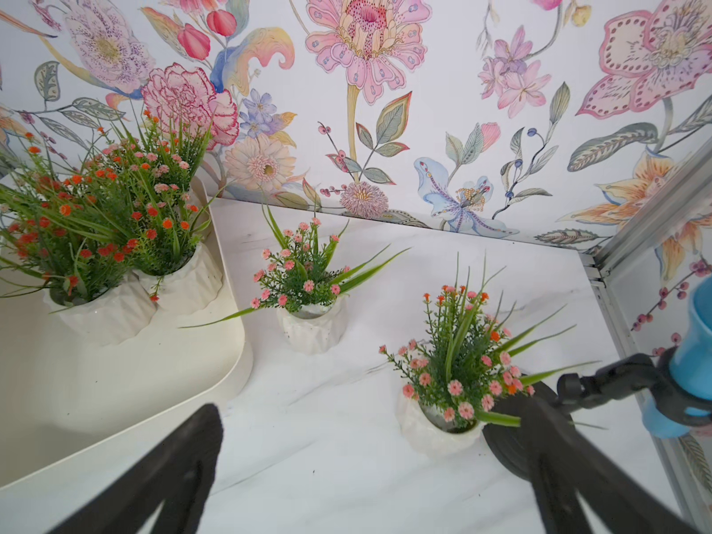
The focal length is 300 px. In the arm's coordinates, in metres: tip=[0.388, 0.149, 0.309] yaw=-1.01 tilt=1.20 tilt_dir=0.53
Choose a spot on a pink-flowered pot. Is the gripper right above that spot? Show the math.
Pink-flowered pot: at (312, 324)
Where the gripper would land: (350, 508)
Gap right in the picture: about -0.052 m
Gap up in the picture: about 0.152 m
Picture right, in the arm's axes = (cos(yaw), sin(yaw)) = (cos(-1.01), sin(-1.01)) = (0.532, -0.847)
Picture up, in the arm's axes = (-sin(yaw), cos(yaw)) = (0.847, 0.532)
Move = gap right * picture right + gap up * picture up = -0.052 * (0.532, -0.847) + 0.152 * (0.847, 0.532) = (0.101, 0.125) m
Goal = tip + move = (0.388, 0.149) + (0.101, 0.125) = (0.489, 0.274) m
Length of the move = sqrt(0.101^2 + 0.125^2) = 0.161 m
Lined up (within 0.02 m)? 0.161 >= 0.02, so no
